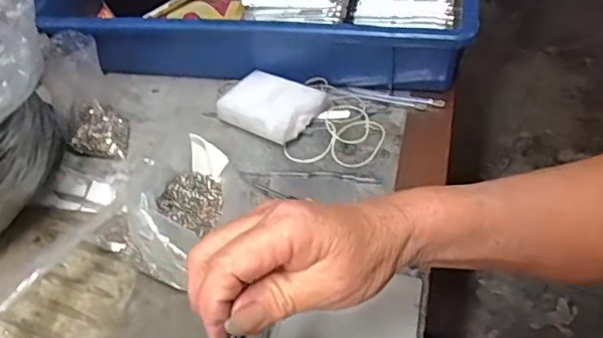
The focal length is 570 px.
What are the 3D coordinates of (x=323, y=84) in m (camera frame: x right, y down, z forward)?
(0.020, -0.080, 0.545)

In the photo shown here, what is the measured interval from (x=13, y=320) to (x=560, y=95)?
1.27 metres

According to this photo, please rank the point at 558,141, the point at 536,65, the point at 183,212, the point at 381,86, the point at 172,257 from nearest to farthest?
the point at 172,257 → the point at 183,212 → the point at 381,86 → the point at 558,141 → the point at 536,65

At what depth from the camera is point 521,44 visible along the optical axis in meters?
1.48

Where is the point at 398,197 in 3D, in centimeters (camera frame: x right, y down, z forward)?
(5.2, 1.5, 31.5)

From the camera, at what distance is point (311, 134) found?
51.7 cm

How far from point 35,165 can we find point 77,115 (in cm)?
9.8

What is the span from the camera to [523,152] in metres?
1.27

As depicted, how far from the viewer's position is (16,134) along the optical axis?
385 millimetres

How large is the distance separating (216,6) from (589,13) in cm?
119.6

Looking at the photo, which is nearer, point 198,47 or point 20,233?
point 20,233

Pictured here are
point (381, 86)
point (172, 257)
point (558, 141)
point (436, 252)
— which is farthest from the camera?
point (558, 141)

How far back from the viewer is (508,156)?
127.8 centimetres

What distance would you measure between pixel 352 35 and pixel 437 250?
9.25 inches

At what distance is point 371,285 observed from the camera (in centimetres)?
28.3

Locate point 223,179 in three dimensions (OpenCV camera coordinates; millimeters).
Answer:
(-64, 8, 466)

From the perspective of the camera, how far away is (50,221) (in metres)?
0.47

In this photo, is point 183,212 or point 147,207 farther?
point 183,212

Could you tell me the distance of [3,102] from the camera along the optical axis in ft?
1.10

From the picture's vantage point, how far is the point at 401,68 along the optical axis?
20.63 inches

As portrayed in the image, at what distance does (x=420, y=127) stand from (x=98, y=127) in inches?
11.59

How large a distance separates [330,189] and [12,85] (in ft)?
0.83

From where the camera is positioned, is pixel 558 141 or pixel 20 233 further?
pixel 558 141
